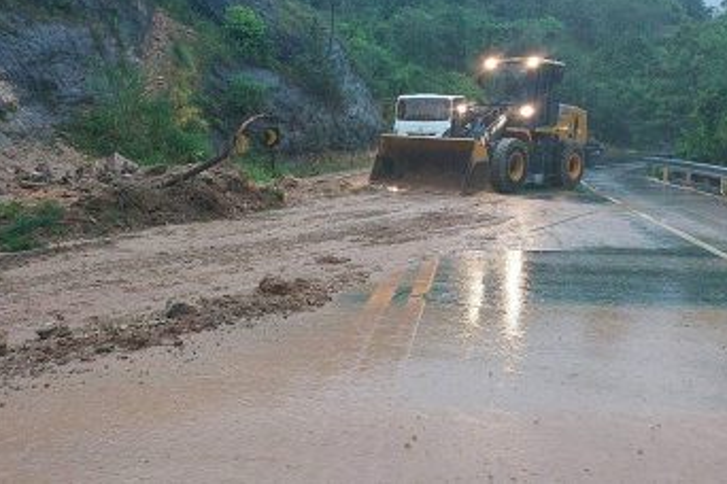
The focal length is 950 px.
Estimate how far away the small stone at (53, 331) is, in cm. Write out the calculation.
Opposite edges: (35, 333), (69, 327)
Actual size ≈ 26.2 cm
Size in pixels = √((69 − 35)² + (333 − 327)²) = 35 px
Distance = focal length × actual size ÷ size in pixels = 950 × 26.2 ÷ 35 = 711.1 cm
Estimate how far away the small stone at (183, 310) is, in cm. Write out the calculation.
Opposite edges: (164, 312), (198, 307)
Actual size ≈ 28.3 cm
Size in pixels = √((198 − 164)² + (312 − 307)²) = 34 px
Distance = focal length × actual size ÷ size in pixels = 950 × 28.3 ÷ 34 = 790.7 cm
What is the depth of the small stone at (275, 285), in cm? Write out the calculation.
Opposite edges: (257, 285), (293, 287)
Actual size ≈ 34.4 cm
Size in pixels = √((293 − 257)² + (287 − 285)²) = 36 px
Distance = focal length × actual size ÷ size in pixels = 950 × 34.4 ÷ 36 = 907.8 cm
